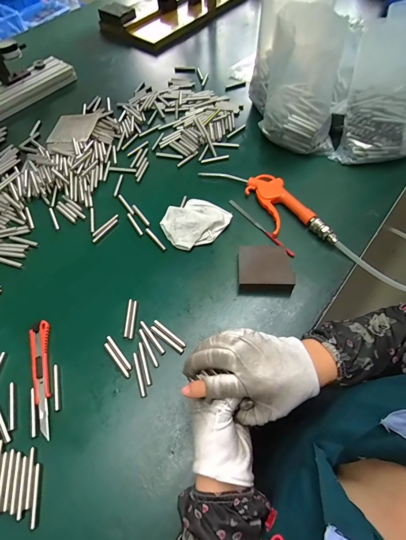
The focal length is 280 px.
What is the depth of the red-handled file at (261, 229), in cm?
49.2
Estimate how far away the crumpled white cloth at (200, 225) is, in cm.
48.9
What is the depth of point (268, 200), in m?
0.497
